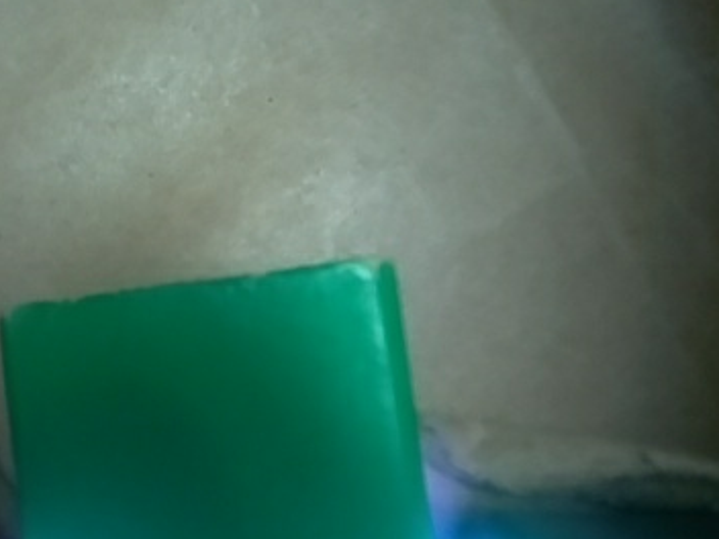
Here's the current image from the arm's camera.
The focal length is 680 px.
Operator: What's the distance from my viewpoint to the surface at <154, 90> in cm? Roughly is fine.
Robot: 7 centimeters
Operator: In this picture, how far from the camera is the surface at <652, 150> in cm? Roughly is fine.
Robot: 8 centimeters
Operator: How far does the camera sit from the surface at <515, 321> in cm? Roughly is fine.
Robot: 8 centimeters
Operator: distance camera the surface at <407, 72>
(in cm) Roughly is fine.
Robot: 8 centimeters
